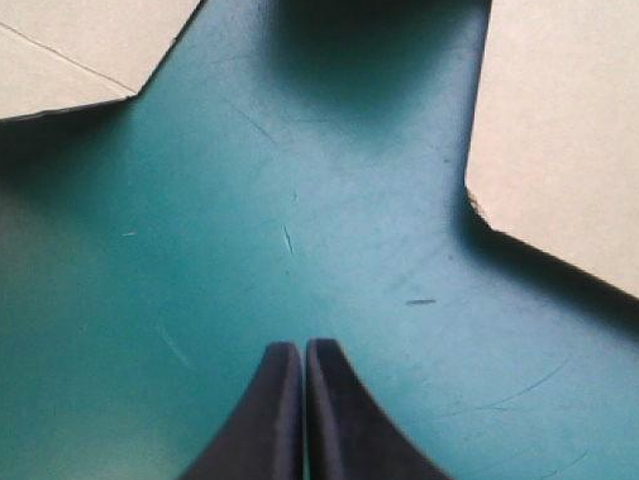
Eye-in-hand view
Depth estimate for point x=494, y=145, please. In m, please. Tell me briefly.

Around 0.229 m.

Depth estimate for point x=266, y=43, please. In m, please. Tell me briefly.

Around 0.250 m.

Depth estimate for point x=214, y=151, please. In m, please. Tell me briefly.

Around 0.239 m.

